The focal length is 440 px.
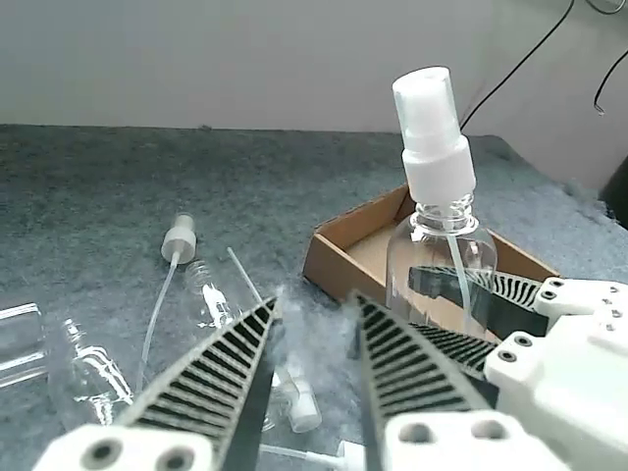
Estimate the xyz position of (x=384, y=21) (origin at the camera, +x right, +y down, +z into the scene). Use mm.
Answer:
(82, -253, 525)

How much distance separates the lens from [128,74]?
42.9 cm

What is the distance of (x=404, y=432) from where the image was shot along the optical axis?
3.03 inches

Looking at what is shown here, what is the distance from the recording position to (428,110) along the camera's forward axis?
14.5 cm

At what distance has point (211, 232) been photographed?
36.2cm

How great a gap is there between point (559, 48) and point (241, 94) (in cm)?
53.0

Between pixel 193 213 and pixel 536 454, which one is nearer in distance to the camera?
pixel 536 454

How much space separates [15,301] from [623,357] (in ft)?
0.992

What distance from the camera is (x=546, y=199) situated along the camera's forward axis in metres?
0.570

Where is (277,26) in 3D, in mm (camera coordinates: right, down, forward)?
(-39, -219, 468)

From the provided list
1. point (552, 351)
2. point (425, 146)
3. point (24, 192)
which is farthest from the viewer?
point (24, 192)

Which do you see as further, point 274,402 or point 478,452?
point 274,402

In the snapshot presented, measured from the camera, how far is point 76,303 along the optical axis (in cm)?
27.7

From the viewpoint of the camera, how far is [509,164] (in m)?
0.637

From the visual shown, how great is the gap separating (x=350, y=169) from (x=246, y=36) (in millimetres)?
177

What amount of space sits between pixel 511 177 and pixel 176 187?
0.443 metres

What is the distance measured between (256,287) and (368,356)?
230 mm

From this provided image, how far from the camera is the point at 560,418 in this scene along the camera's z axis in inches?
4.51

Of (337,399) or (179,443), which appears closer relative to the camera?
(179,443)

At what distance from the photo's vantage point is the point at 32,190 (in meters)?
0.348

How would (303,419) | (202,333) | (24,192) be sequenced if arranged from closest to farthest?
(303,419) → (202,333) → (24,192)

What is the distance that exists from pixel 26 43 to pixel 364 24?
1.126ft

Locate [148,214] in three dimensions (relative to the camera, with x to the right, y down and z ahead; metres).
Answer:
(-0.134, -0.017, 0.360)
